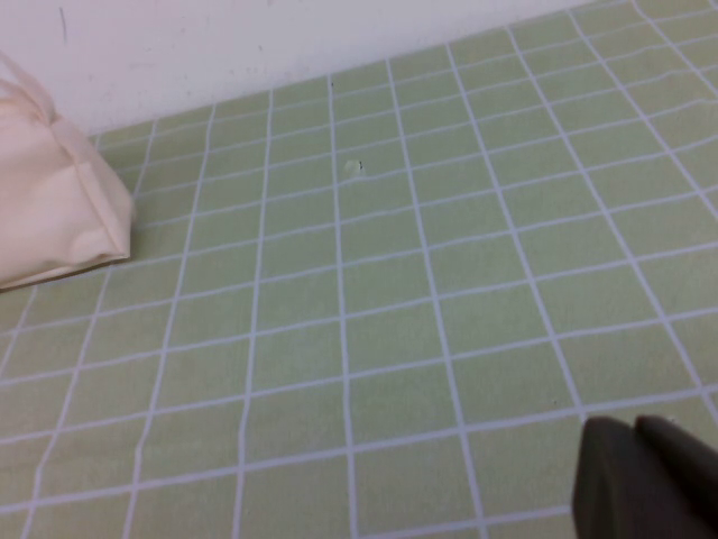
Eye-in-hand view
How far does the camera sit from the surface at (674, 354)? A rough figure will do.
11 in

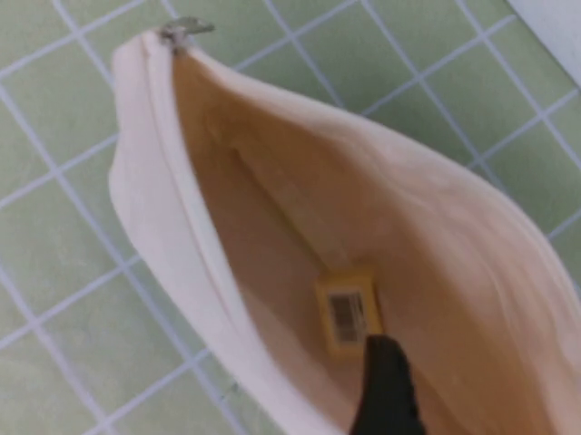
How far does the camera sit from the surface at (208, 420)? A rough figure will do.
9 in

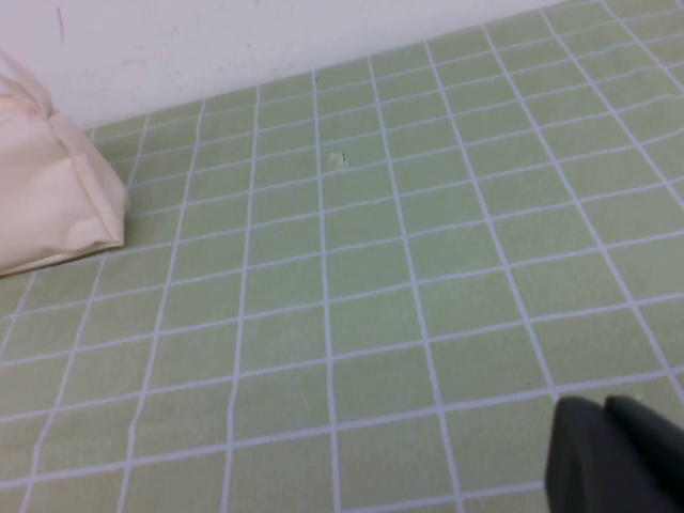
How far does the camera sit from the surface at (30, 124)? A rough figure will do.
14 in

